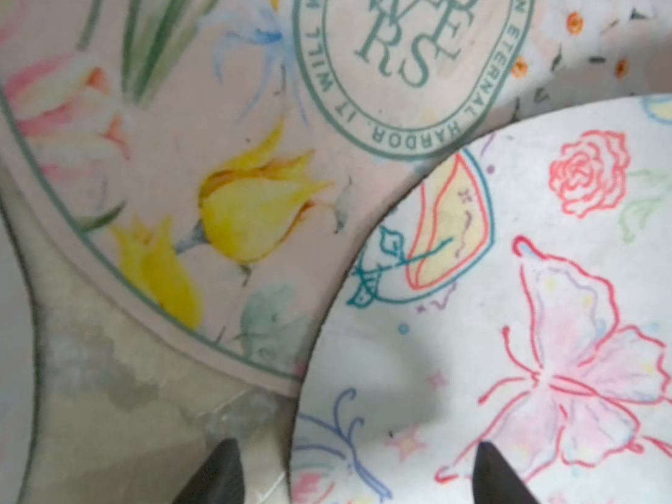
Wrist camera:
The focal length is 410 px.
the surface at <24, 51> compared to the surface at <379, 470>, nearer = The surface at <24, 51>
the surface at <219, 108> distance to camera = 81 mm
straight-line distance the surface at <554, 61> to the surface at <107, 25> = 94 mm
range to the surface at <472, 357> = 99 mm
